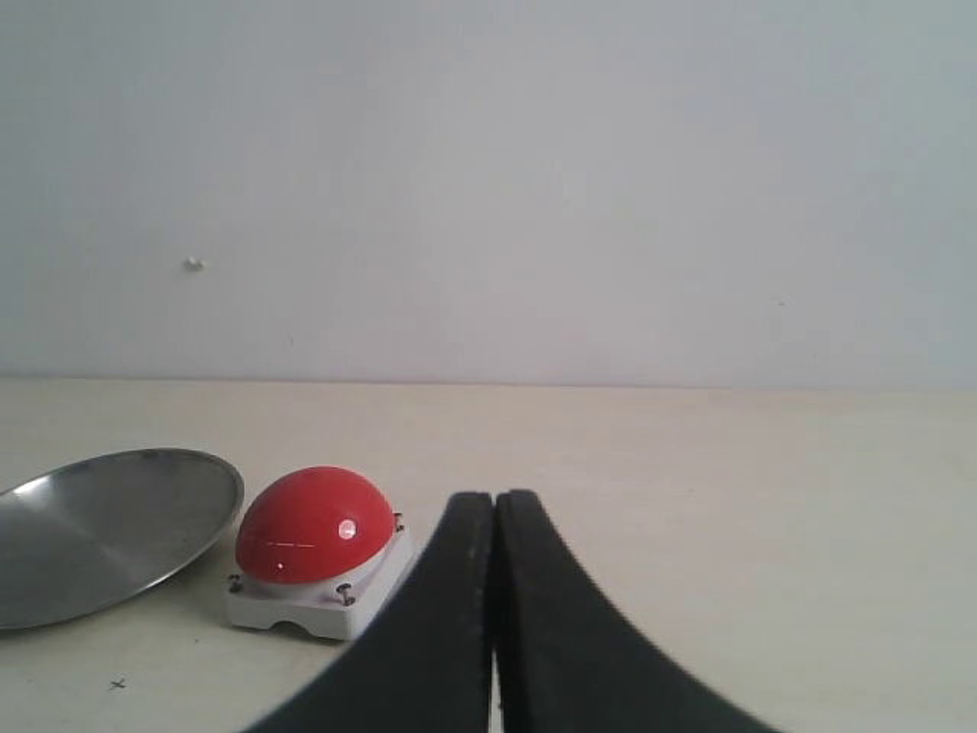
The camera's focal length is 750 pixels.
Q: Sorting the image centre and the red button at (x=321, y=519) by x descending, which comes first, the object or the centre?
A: The centre
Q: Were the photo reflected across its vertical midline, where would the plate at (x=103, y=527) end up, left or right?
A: Right
